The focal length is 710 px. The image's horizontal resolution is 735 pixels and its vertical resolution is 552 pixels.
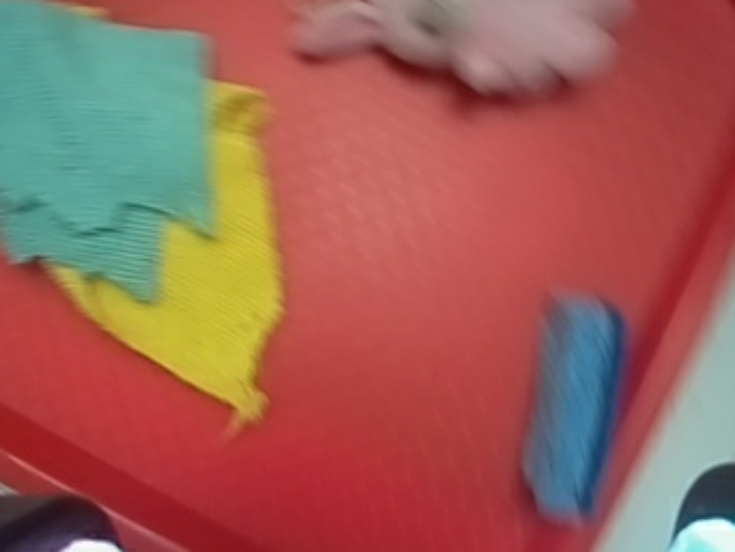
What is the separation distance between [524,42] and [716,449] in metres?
0.186

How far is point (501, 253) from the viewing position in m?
0.292

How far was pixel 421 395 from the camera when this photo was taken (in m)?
0.287

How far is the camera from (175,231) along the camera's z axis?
28.0cm

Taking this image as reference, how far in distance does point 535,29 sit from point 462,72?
0.110ft

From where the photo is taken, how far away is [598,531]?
0.882 feet

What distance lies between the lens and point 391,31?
11.37 inches

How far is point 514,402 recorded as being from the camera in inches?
11.36

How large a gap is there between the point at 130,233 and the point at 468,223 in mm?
135

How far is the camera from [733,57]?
12.01 inches

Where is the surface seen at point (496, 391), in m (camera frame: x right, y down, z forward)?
(0.052, 0.047, 0.289)

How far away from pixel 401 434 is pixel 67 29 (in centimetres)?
21.0

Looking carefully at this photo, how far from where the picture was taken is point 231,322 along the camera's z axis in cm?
28.2

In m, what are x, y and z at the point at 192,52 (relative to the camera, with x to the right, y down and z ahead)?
(-0.070, -0.090, 0.285)

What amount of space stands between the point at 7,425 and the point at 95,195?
0.313ft

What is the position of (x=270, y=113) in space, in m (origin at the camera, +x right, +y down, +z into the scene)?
(-0.040, -0.066, 0.290)

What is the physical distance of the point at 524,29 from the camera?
0.282 m

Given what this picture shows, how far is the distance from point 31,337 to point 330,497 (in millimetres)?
135
